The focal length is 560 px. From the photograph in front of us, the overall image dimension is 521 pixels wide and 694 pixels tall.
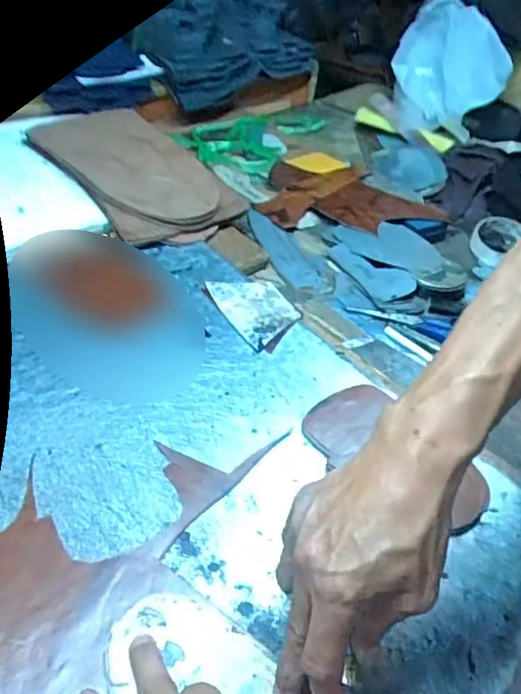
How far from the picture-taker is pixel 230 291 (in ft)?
2.077

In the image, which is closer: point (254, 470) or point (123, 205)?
point (254, 470)

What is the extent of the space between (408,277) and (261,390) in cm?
28.3

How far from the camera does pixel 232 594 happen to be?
1.237ft

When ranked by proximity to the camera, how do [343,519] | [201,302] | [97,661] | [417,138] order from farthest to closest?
[417,138]
[201,302]
[97,661]
[343,519]

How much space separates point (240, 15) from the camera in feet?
3.363

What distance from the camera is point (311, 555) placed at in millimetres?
295

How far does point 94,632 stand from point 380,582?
0.608 feet

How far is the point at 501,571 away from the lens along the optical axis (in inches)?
15.60

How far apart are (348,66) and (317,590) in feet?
4.541

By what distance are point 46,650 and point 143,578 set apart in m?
0.069

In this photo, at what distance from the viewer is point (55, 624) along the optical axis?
1.148ft

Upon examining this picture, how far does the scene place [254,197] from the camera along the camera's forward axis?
841mm

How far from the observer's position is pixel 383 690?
33.5cm

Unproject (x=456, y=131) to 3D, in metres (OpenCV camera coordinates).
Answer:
(0.368, -0.404, 1.053)

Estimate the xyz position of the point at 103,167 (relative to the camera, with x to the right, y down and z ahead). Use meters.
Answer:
(-0.206, -0.235, 0.740)

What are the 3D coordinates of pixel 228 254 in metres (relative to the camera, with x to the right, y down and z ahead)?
(-0.040, -0.115, 0.702)

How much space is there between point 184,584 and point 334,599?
0.443 feet

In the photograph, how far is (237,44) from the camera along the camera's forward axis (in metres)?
1.007

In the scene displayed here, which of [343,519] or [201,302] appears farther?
[201,302]

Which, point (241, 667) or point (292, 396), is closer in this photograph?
point (241, 667)

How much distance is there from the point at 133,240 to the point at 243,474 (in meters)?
0.355

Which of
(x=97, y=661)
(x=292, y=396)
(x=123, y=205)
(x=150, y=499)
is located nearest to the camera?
(x=97, y=661)
